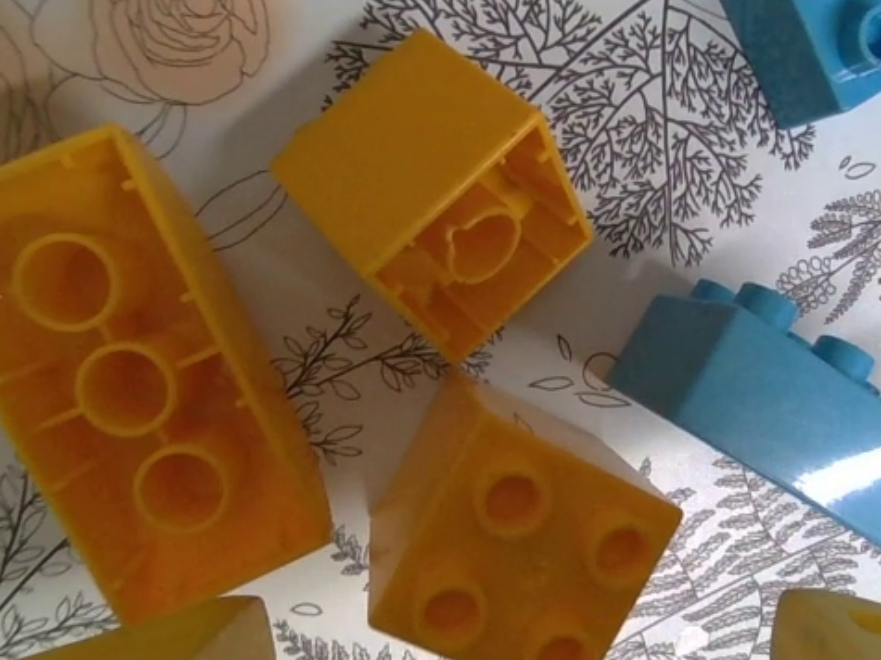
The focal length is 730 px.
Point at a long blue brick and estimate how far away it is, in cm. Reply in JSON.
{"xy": [828, 434], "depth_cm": 10.6}
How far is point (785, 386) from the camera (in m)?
0.10
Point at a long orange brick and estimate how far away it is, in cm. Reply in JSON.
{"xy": [123, 379], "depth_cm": 10.1}
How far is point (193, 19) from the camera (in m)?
0.11
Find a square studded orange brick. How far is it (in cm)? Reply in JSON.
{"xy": [522, 555], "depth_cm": 9.2}
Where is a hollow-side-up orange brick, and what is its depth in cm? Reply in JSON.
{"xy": [438, 193], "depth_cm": 9.2}
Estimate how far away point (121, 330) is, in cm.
9.9
